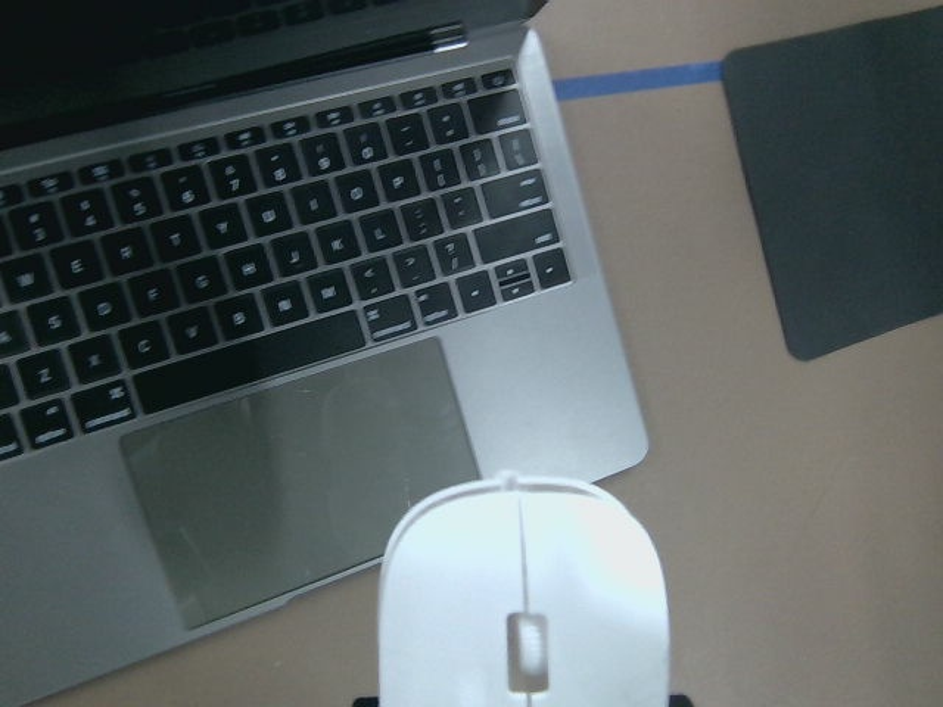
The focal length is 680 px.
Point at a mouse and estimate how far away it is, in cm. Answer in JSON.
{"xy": [525, 597], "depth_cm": 12.7}
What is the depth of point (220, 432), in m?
0.29
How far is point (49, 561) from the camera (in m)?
0.27
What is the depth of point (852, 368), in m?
0.37
